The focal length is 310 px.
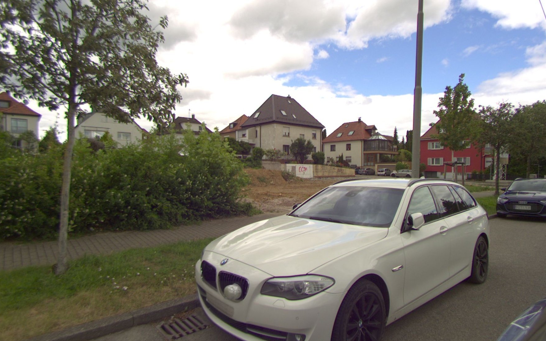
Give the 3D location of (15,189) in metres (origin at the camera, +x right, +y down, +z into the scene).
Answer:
(-4.90, 0.35, 5.87)

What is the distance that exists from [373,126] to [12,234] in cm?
7153

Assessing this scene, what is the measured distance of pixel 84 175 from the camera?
6.63 metres

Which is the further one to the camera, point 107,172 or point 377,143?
point 377,143

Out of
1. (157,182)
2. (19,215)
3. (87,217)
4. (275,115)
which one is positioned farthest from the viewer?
(275,115)

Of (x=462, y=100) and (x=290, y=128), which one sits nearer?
(x=462, y=100)

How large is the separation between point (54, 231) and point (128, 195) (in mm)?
1463

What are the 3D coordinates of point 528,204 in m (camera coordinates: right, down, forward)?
(8.56, 1.09, 10.24)

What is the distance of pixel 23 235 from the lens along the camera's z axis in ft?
19.0

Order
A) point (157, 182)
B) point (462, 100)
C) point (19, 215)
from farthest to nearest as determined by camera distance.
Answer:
point (462, 100), point (157, 182), point (19, 215)

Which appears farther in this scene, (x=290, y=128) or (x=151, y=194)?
(x=290, y=128)

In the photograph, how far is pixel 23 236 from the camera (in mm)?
5830

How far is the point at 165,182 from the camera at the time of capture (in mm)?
7626

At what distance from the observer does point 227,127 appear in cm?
6444

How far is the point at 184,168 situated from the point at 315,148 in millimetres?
46671

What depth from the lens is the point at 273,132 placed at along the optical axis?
1863 inches

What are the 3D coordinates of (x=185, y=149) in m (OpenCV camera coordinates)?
(-2.41, -0.55, 8.49)

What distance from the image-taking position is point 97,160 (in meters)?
7.04

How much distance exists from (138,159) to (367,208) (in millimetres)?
5676

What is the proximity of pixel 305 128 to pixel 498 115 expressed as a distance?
35.2 m

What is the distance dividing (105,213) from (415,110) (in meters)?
10.8

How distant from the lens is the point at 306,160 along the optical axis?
51.6 metres

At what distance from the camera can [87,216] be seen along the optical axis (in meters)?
6.54
